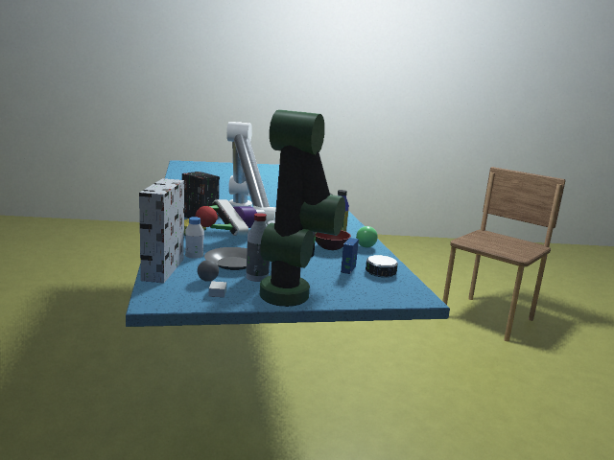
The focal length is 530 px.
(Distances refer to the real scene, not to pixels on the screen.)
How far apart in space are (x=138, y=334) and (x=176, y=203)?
152.5 centimetres

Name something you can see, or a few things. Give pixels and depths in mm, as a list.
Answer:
- plate [228, 258]: 1446 mm
- box [349, 255]: 1393 mm
- bottle [194, 239]: 1421 mm

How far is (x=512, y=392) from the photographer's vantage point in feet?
7.753

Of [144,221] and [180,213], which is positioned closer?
[144,221]

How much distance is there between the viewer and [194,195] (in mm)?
1759

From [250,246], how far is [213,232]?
1.364ft

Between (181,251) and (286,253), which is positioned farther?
(181,251)

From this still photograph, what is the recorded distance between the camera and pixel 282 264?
1.179 meters

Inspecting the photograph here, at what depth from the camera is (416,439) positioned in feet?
6.579

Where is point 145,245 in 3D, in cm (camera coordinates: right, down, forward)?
(-37.9, 3.7, 123.6)

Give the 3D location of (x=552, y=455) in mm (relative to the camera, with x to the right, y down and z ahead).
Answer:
(918, 846, 1972)

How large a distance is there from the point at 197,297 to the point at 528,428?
5.253 ft

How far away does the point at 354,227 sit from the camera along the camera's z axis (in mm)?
1845

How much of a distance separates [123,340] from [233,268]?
1.444 m

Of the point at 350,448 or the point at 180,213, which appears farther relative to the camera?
the point at 350,448

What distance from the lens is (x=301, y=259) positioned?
3.809 ft

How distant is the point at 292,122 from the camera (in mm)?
1102

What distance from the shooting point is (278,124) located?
3.639ft
